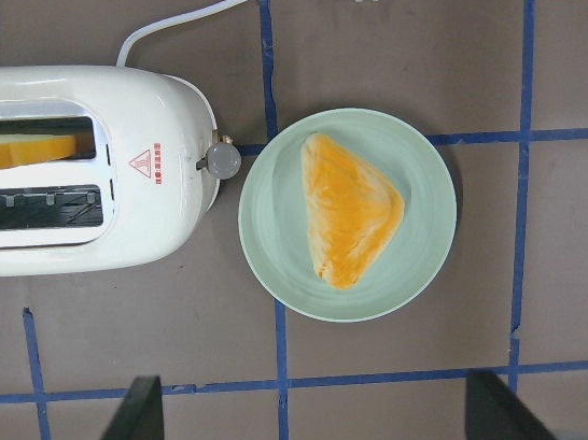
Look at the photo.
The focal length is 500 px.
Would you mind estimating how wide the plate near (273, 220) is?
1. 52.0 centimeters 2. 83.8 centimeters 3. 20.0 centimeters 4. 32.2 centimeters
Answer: 3
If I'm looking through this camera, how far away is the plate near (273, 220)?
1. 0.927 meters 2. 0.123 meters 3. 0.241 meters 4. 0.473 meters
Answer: 4
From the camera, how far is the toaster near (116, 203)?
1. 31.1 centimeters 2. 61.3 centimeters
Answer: 1
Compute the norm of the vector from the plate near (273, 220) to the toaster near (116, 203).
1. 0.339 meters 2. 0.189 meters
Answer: 2
